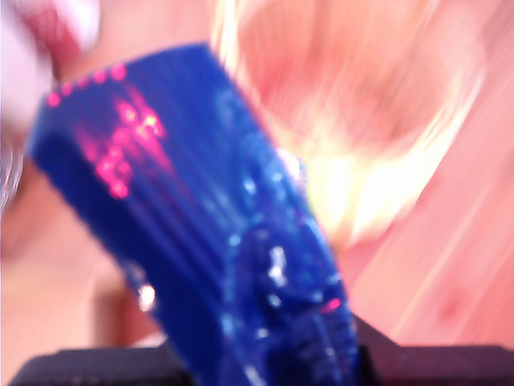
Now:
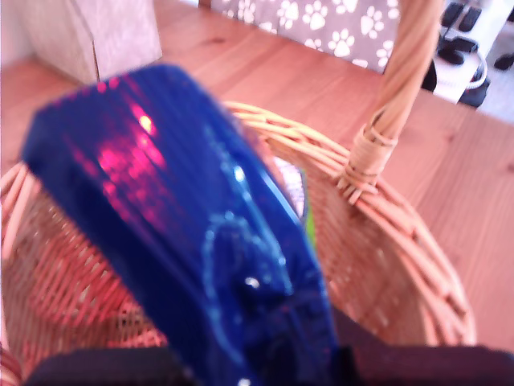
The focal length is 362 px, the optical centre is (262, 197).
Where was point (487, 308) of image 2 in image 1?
[474, 164]
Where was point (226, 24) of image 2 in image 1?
out of view
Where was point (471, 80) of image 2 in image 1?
out of view
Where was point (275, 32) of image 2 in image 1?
out of view
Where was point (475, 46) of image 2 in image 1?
out of view
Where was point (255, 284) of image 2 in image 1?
moved
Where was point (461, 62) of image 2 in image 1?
out of view
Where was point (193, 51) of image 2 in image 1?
out of view
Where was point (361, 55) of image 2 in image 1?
out of view
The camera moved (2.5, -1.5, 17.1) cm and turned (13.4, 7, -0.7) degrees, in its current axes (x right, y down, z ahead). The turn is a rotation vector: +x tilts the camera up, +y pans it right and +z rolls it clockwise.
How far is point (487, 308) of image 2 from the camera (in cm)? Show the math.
Match in image 1: (474, 164)
Lens distortion: small
Corrected for the turn = (474, 164) rotated by (-13.4, -7, 0.7) degrees = (419, 251)
Parallax in x = 419 - 487 = -68 px
Pixels from centre = 419 - 262 = 157 px
Depth = (focal length · move right - pixels from centre · move ahead) / parallax = (362 · 2.5 - 157 · 17.1) / (-68) = (905 - 2684.7) / (-68) = -1779.7 / (-68) = 26.2 cm
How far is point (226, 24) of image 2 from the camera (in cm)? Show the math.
Match in image 1: out of view, so can't triangulate
Depth by eye ≈ 50.7 cm
